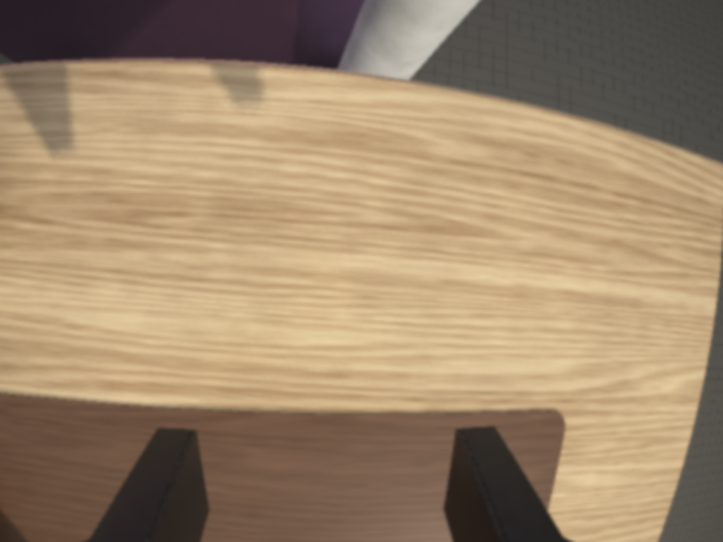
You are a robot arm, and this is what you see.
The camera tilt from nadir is 10°.
